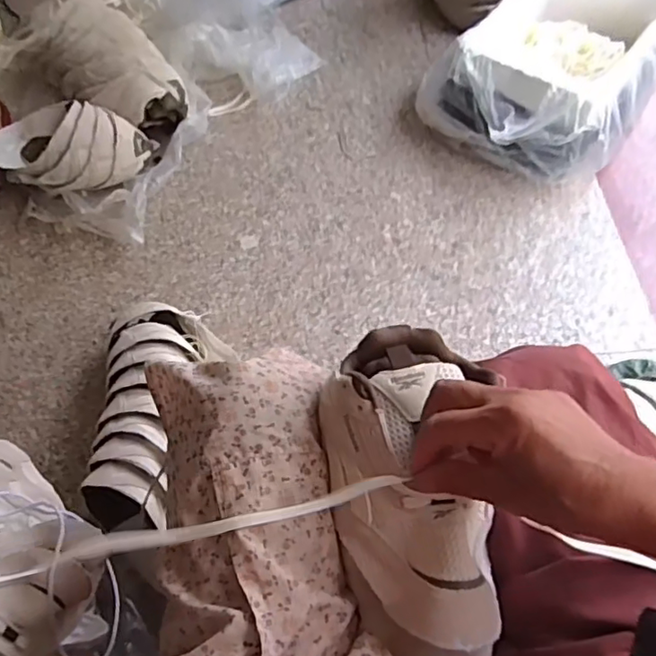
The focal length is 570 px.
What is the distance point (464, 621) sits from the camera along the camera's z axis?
337 mm

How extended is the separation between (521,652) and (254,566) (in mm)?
176

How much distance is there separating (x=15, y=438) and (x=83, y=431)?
4.05 inches

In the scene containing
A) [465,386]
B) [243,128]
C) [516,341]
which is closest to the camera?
[465,386]

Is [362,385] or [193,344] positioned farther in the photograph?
[193,344]

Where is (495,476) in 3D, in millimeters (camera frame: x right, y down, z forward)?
(92, 84, 329)

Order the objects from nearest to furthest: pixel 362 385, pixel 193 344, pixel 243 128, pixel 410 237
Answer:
pixel 362 385 → pixel 193 344 → pixel 410 237 → pixel 243 128

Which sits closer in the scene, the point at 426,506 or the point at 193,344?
the point at 426,506

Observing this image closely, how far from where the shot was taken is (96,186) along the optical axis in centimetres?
104.5

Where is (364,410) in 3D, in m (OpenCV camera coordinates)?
(0.023, 0.056, 0.383)

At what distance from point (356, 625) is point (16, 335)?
2.606 feet

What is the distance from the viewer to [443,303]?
38.84 inches

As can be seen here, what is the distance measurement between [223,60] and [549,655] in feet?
3.91

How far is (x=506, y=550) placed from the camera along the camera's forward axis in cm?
39.6

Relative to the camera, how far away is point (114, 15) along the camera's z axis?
3.682 ft

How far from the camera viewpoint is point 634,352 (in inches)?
37.96

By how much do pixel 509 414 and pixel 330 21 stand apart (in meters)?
1.30

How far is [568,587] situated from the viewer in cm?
37.1

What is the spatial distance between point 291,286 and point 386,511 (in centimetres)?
65.6

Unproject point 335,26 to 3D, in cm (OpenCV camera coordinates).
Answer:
(0.5, -66.1, 137.8)

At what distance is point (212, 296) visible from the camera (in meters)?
0.98

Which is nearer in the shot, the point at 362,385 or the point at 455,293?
the point at 362,385

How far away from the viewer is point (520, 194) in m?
1.12
